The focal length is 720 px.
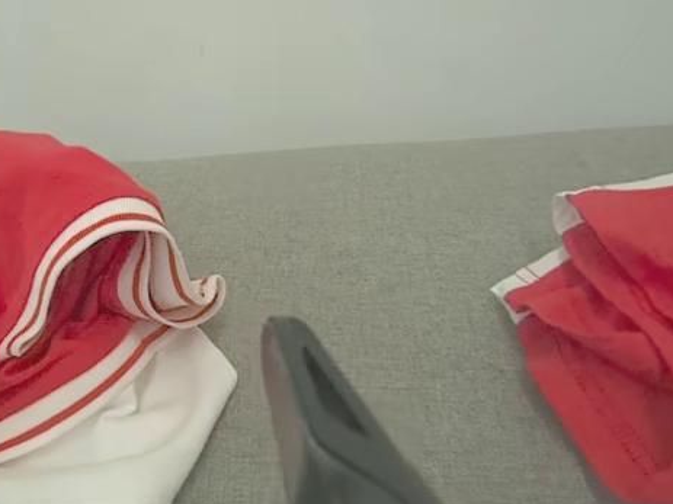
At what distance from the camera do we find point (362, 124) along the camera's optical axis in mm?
638

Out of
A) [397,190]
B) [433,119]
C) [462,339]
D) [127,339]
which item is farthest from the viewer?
[433,119]

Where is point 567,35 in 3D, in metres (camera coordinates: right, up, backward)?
(0.171, 0.166, -0.610)

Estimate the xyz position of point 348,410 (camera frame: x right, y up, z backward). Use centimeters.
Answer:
(0.1, -2.0, -9.3)

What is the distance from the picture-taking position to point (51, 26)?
571 millimetres

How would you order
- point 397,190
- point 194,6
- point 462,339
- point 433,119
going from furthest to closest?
point 433,119, point 194,6, point 397,190, point 462,339

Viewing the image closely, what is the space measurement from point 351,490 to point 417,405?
0.208 metres

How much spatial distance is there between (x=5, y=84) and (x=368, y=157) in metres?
0.348

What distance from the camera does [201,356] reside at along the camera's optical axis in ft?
0.954

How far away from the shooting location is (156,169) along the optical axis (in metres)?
0.462

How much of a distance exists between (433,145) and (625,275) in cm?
21.4

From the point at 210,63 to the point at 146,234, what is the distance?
15.43 inches

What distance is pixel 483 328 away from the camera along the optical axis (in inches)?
12.62

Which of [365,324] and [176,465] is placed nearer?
[176,465]

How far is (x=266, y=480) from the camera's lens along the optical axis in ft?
0.831

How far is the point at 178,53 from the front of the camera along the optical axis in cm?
59.2

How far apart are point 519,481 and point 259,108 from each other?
43.4cm

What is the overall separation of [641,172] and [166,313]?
0.298m

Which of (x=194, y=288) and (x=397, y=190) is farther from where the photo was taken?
(x=397, y=190)

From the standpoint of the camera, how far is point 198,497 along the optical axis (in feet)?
0.807

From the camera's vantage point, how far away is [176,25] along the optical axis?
580mm

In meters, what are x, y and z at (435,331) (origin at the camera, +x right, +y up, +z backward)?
(0.039, -0.033, -0.318)

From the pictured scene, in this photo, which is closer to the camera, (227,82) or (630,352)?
(630,352)
